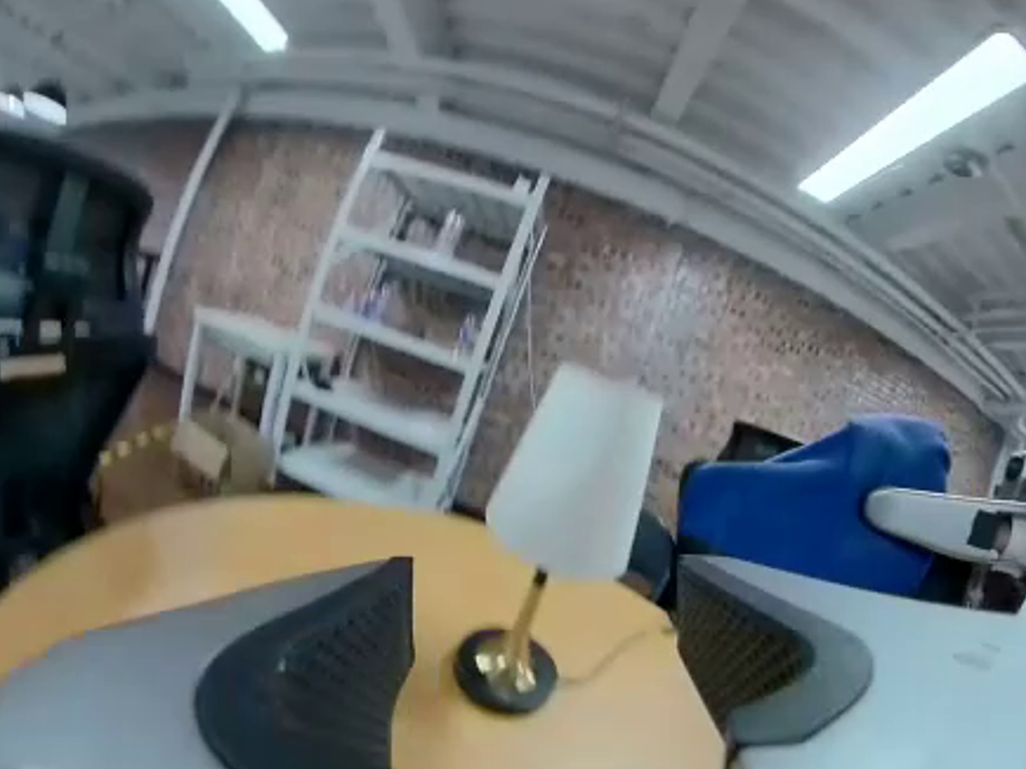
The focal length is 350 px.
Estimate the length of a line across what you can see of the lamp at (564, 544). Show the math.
Physical span ≈ 13.5 cm
Opposite edges: (490, 526), (625, 560)
Span in the image = √((625 − 490)² + (560 − 526)²) = 139 px
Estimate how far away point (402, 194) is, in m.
2.167
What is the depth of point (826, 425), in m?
2.473
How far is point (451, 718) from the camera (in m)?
0.300
